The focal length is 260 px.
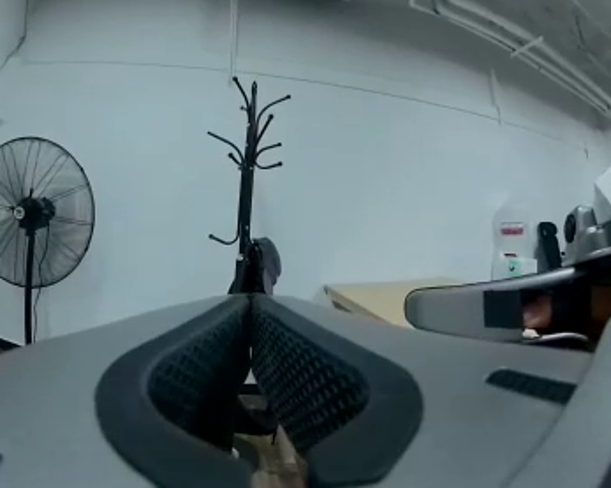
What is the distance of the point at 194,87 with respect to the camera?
158.5cm

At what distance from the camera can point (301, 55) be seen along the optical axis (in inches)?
71.49

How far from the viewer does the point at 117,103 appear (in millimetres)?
1418

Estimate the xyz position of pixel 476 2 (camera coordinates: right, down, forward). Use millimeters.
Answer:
(1742, -2056, 1702)

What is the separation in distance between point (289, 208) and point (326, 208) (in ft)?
0.91

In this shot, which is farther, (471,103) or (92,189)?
(471,103)

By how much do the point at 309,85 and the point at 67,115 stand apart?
74.55 inches

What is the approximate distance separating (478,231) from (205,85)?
8.967 ft

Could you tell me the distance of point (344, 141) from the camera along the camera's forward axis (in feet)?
6.48

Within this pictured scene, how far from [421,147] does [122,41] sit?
8.788 ft

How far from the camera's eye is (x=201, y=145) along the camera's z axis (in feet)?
5.39

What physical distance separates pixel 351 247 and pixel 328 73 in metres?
1.40

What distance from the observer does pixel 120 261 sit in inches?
60.72

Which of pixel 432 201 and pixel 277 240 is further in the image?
pixel 432 201

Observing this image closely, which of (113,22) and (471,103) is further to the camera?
(471,103)

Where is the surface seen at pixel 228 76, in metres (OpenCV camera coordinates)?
(-0.549, -1.224, 1.652)

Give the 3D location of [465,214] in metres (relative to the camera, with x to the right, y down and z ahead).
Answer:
(1.489, -0.213, 2.400)

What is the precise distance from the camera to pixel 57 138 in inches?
51.14

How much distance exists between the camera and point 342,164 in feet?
6.49

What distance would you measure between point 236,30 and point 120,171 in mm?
1451

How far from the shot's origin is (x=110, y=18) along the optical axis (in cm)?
128.0
